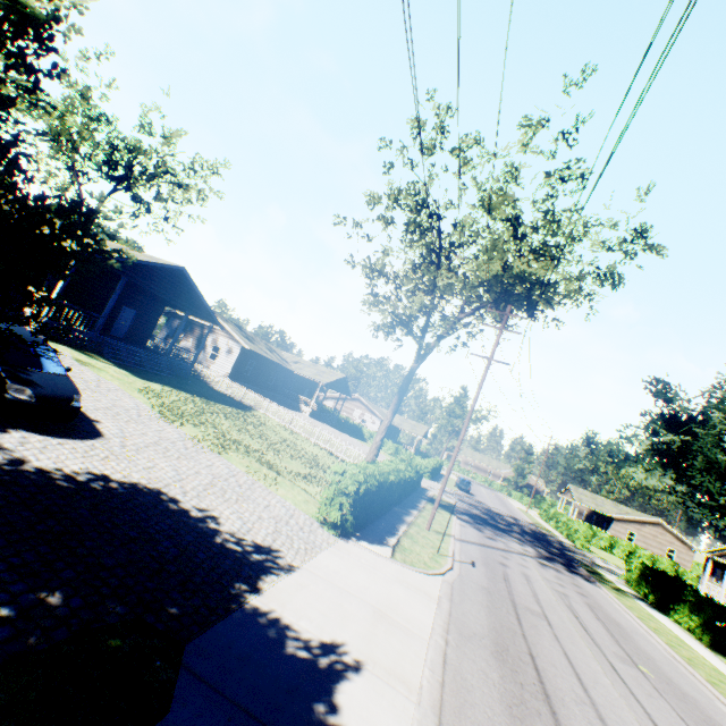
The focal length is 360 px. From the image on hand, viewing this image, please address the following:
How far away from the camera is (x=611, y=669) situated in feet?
33.7

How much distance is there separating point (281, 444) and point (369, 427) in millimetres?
35882

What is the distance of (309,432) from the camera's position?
1192 inches

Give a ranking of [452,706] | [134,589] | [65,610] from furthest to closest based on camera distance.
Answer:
[452,706] → [134,589] → [65,610]

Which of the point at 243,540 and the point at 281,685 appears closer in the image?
the point at 281,685

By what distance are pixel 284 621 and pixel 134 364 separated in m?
19.0

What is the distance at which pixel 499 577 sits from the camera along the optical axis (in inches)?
581

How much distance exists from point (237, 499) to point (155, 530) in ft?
11.2

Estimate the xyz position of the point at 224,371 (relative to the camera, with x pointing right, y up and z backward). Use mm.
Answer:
(-13602, -833, -35531)

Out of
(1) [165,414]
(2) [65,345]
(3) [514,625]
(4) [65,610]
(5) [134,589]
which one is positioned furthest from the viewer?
(2) [65,345]

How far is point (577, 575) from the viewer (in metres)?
22.2

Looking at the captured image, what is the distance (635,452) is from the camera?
67.8 feet

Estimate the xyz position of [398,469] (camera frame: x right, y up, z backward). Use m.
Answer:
(1.95, -5.78, -19.80)

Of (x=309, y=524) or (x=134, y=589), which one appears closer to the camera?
(x=134, y=589)

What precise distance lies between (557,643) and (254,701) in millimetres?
9938

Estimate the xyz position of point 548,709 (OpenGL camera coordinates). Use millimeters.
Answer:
(3634, -6791, -7113)

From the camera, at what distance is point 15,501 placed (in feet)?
19.9

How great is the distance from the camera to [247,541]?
8.60 metres

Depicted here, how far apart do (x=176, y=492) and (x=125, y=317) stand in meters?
21.8

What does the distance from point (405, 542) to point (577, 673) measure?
6057 mm

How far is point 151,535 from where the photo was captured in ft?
23.0

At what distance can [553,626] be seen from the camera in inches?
463

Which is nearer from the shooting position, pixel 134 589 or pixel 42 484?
pixel 134 589
